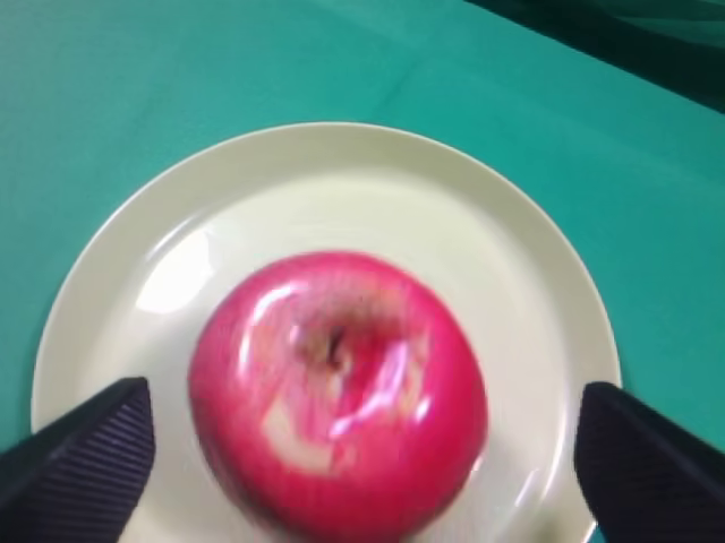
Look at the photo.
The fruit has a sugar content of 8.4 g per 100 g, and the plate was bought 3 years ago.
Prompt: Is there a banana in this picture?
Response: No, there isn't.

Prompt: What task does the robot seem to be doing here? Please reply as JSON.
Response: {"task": "picking up or placing an apple on a plate"}

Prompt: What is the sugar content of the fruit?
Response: 8.4 g per 100 g

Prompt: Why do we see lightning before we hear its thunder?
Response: Light travels much faster through air than sound does.

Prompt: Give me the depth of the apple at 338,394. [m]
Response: 0.127 m

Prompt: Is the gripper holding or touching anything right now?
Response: No, nothing.

